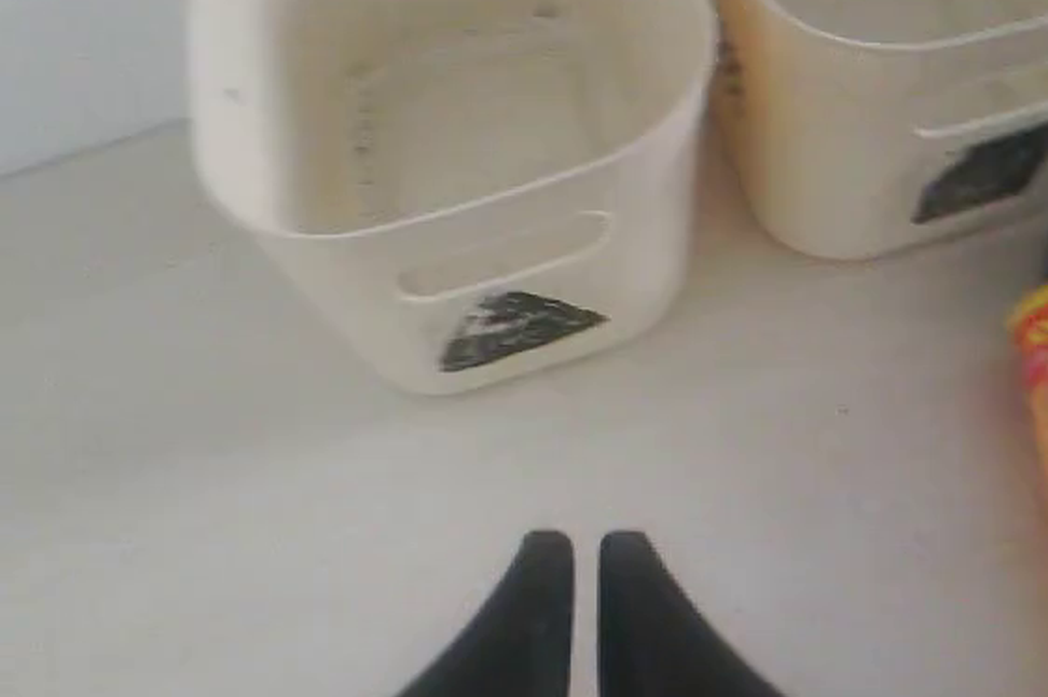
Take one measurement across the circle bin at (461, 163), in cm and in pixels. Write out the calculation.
Physical size ≈ 17.8 cm
Opposite edges: (209, 190), (692, 190)
Apparent size = 692 − 209 = 483 px
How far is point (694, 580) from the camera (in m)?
0.380
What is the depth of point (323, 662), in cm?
39.2
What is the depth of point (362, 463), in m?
0.432
